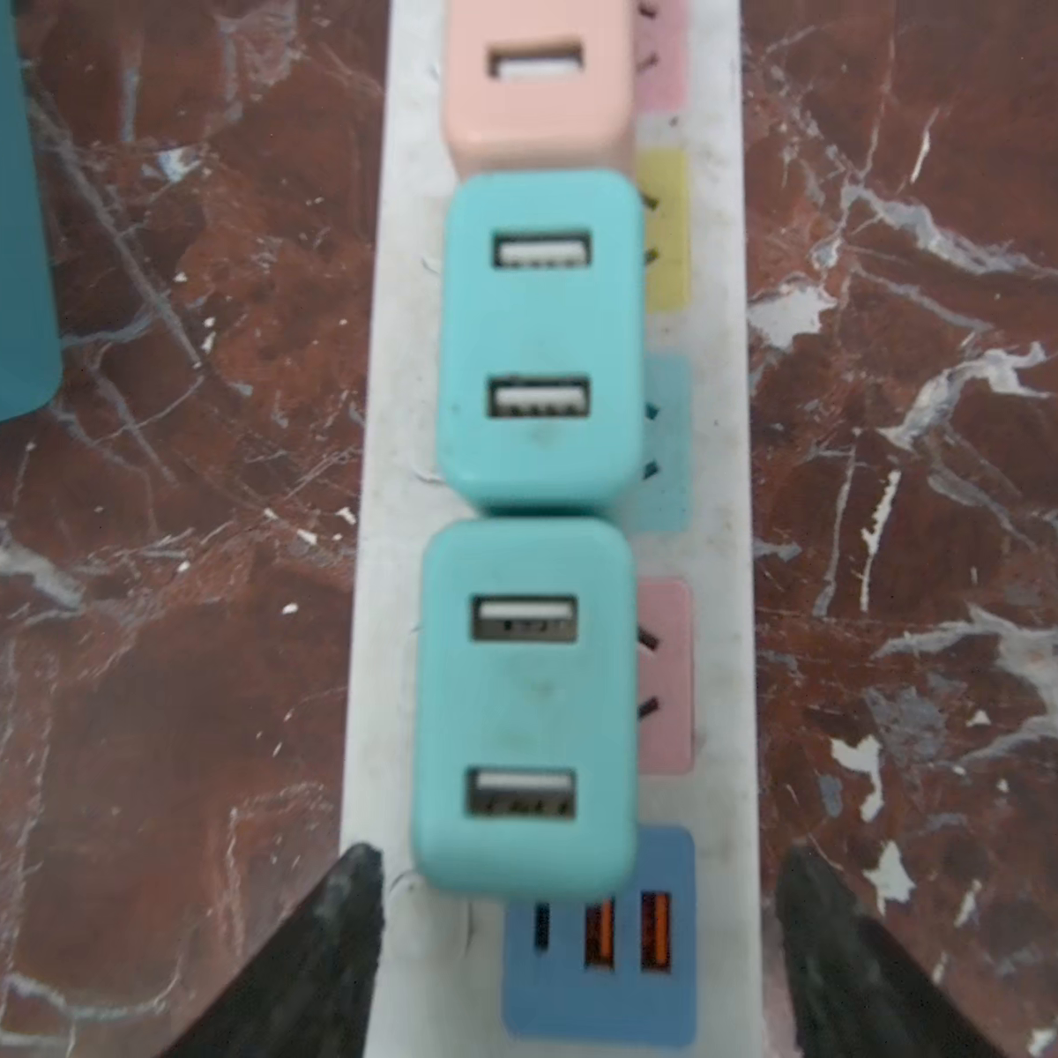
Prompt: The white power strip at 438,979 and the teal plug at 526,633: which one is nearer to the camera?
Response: That's the teal plug.

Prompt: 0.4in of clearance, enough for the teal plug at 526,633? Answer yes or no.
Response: no

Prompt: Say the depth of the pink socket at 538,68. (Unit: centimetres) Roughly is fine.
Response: Close to 8cm.

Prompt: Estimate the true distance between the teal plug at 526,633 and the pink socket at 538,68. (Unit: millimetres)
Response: About 69mm.

